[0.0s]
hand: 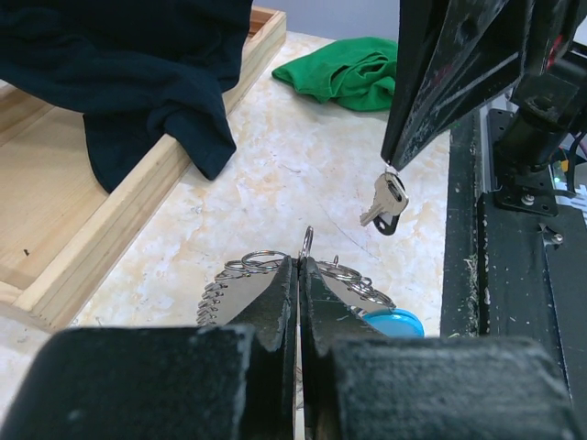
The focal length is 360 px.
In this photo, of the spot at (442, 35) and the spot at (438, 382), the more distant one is the spot at (442, 35).
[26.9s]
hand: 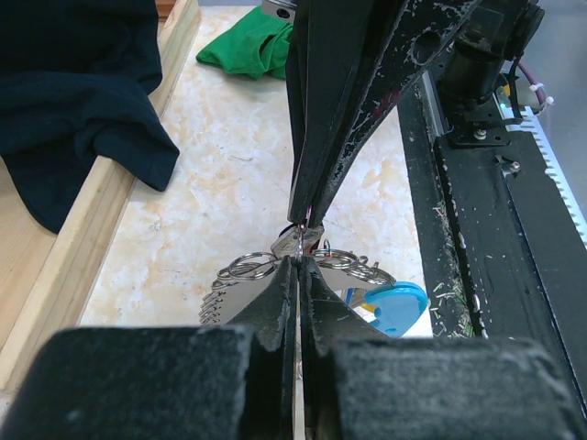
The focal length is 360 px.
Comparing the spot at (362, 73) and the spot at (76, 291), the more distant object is the spot at (76, 291).
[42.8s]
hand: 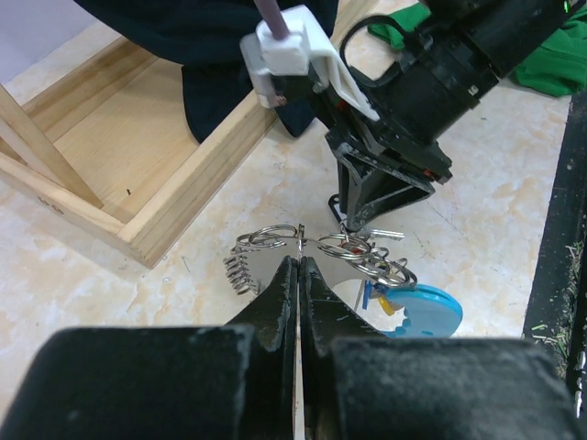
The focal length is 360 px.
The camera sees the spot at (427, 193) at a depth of 268 millimetres.
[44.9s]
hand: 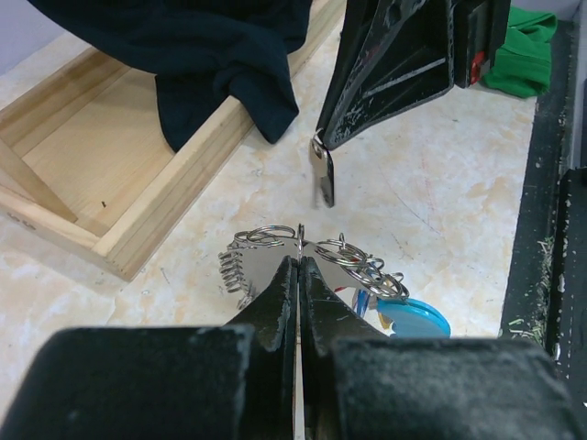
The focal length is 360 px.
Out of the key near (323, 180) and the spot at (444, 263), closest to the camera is the key near (323, 180).
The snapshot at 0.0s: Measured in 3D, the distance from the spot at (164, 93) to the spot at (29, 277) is 218 millimetres.
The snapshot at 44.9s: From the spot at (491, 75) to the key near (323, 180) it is 353 millimetres.
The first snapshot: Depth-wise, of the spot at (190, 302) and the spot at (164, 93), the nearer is the spot at (190, 302).
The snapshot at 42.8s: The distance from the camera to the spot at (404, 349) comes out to 34 millimetres.
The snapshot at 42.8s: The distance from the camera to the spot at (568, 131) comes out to 411 millimetres.
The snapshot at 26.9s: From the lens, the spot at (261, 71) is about 455 millimetres away.
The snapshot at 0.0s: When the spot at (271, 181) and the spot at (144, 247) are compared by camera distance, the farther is the spot at (271, 181).
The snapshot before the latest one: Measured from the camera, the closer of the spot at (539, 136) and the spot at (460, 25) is the spot at (460, 25).
